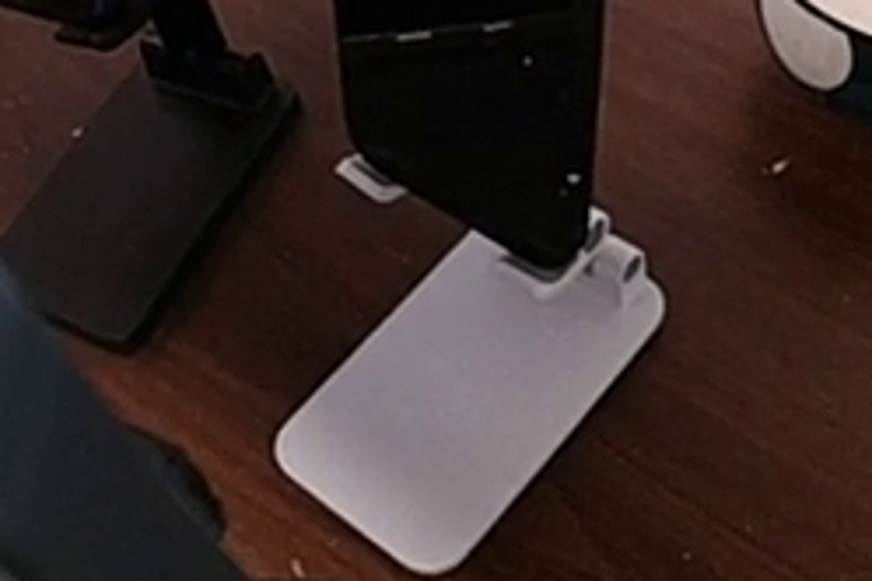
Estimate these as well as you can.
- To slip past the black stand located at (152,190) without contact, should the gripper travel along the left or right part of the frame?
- right
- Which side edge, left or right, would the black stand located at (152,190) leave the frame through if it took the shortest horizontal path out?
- left
